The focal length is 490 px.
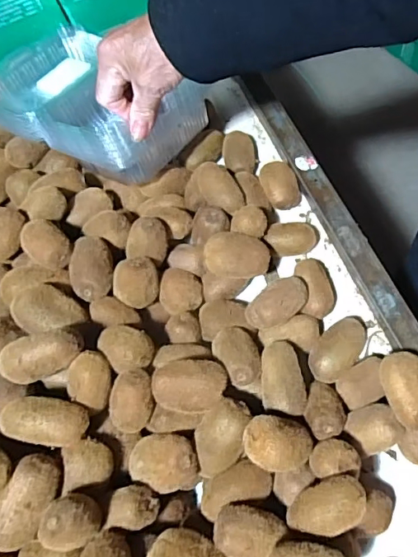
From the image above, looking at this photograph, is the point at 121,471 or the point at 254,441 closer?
the point at 254,441

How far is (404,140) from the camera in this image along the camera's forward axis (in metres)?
1.424

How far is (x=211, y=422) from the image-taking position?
0.435 metres

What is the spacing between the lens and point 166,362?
47.2 cm

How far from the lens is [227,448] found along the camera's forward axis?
1.417 ft

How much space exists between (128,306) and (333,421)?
0.231 m

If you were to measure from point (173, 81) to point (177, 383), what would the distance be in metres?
0.277

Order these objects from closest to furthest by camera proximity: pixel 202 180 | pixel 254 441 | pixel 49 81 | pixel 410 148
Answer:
1. pixel 254 441
2. pixel 202 180
3. pixel 49 81
4. pixel 410 148

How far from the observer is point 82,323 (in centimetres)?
48.9

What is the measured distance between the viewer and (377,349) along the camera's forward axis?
19.51 inches

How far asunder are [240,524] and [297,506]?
47mm

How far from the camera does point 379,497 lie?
1.360 ft

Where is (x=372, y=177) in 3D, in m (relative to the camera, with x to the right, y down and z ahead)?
(0.505, -0.309, 1.400)

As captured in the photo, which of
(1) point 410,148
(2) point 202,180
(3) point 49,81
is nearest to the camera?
(2) point 202,180

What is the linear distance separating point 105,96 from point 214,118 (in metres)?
0.207

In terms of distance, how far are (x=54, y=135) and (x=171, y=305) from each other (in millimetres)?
226

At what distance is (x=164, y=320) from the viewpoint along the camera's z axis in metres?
0.540

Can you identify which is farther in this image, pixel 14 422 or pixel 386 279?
pixel 386 279

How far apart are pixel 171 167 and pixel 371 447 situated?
0.384 meters

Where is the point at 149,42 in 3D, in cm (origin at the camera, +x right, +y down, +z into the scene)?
(-4.9, -21.4, 43.4)

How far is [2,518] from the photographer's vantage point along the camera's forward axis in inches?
16.21

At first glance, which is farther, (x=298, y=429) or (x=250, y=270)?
(x=250, y=270)

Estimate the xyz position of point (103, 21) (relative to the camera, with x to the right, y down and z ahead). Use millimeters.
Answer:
(-141, -365, 687)
